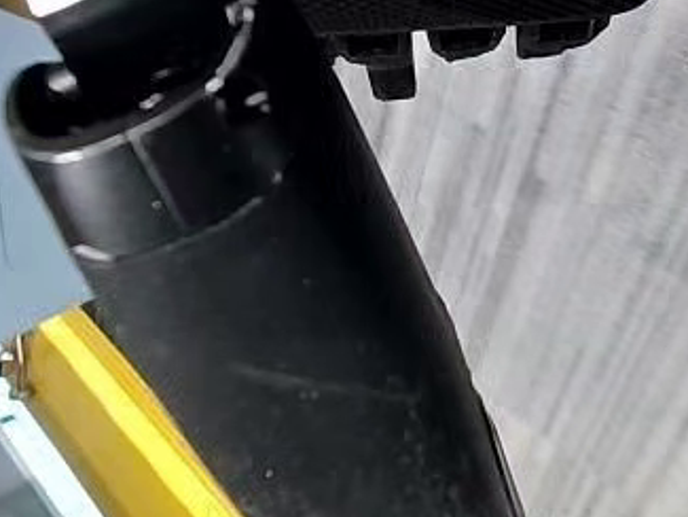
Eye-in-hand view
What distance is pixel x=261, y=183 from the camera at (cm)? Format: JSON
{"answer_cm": 6.4}
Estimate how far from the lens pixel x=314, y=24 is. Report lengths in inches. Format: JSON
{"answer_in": 3.0}
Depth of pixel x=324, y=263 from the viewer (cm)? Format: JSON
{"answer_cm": 7.0}
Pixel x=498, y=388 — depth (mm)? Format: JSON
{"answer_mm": 828}
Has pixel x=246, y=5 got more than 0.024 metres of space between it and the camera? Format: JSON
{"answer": true}
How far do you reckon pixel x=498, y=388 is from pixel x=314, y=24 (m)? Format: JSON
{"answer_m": 0.802}
